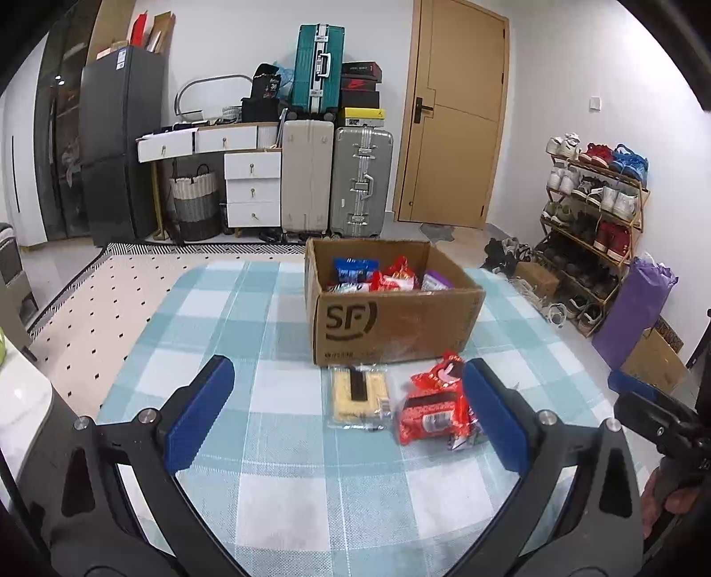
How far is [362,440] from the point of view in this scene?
10.85 inches

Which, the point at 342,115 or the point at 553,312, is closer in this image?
the point at 553,312

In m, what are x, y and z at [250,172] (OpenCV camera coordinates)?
(-0.644, -0.728, 1.650)

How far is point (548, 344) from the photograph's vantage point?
1.459 ft

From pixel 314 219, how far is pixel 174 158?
1209mm

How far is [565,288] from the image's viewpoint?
4.972 feet

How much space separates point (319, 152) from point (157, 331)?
60.50 inches

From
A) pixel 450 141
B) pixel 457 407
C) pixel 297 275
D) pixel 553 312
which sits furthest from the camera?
pixel 450 141

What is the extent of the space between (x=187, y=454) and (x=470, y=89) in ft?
9.612

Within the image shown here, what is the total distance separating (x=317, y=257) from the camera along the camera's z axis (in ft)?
1.526

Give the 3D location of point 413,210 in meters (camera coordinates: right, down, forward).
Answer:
(0.648, -0.686, 2.516)

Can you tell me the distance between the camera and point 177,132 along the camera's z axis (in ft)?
4.715

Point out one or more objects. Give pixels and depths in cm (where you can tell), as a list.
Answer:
- open brown cardboard box (390,319): 33.5 cm
- blue-and-white checked tablecloth (276,444): 25.9 cm
- red packet (433,416): 26.3 cm
- clear-wrapped yellow packet (357,395)

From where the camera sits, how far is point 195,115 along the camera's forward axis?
1758 millimetres

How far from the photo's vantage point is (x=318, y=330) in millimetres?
328

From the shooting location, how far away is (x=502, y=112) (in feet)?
6.679

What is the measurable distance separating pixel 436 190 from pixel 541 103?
149.8 centimetres

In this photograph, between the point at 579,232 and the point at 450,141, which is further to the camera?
the point at 450,141
